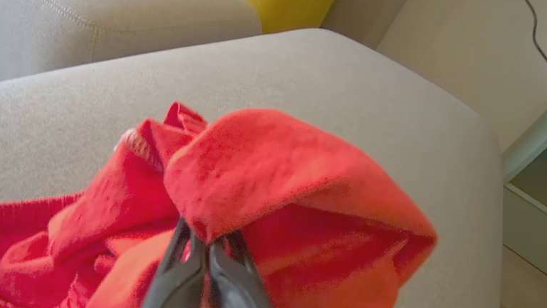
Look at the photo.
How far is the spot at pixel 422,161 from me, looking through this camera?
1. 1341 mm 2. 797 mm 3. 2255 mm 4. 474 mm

4. 474 mm

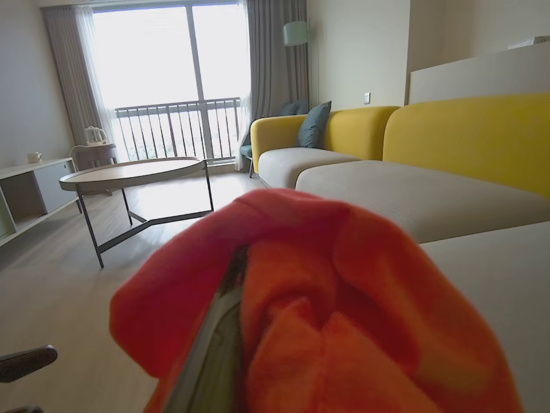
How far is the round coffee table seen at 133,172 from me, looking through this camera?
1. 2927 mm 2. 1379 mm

2. 1379 mm

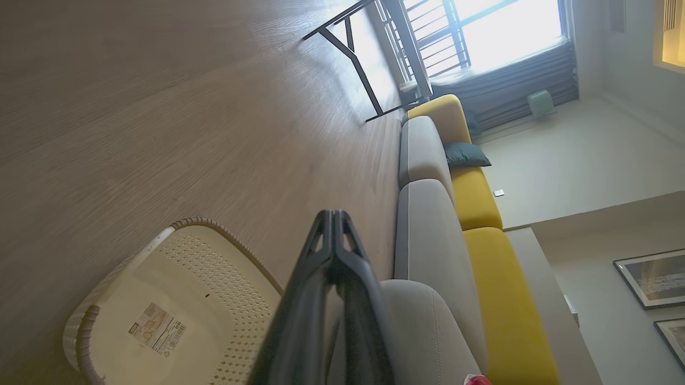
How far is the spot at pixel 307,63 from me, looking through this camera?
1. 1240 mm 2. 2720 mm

1. 1240 mm

